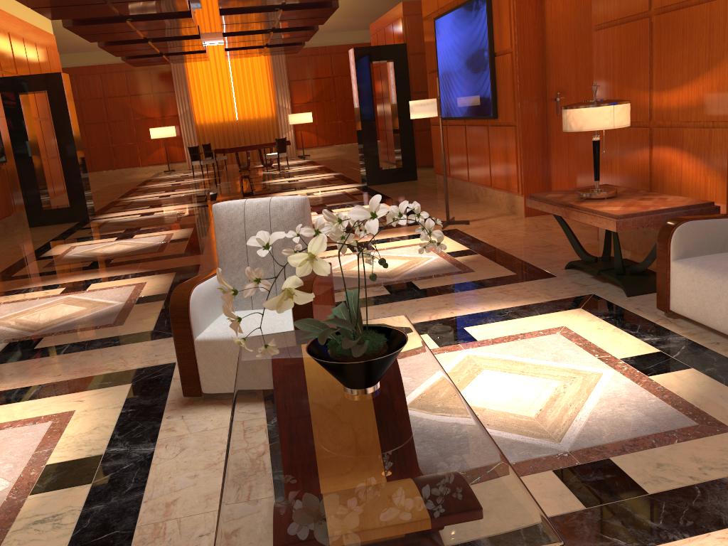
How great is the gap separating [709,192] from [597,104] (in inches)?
38.3

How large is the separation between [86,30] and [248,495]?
11743mm

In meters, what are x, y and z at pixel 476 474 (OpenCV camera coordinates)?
(0.28, 0.55, 1.54)

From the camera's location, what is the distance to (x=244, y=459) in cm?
172

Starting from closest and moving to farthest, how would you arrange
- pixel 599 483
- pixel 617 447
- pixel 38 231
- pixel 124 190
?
1. pixel 599 483
2. pixel 617 447
3. pixel 38 231
4. pixel 124 190

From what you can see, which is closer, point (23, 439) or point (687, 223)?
point (23, 439)

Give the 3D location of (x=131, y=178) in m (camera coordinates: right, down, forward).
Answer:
(-7.56, -2.26, 20.45)

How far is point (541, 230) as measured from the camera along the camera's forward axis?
6.49 m

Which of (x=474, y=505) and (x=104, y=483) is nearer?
(x=474, y=505)

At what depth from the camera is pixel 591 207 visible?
13.8ft

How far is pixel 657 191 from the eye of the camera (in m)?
4.80

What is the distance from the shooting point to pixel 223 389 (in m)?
3.20

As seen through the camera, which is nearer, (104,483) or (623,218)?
(104,483)

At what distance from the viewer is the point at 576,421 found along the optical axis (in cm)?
269

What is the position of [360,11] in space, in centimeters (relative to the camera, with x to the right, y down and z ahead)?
(-11, -684, 1824)

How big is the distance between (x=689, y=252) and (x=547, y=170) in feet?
12.1

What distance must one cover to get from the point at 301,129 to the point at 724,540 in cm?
2168

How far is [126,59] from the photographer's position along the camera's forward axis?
1635 cm

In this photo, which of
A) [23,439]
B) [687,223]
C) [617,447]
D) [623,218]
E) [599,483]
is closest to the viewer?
[599,483]

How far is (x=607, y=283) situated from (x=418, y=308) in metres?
1.39

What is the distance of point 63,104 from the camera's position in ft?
34.4

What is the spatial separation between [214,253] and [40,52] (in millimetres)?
9319

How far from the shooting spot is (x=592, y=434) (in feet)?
8.47
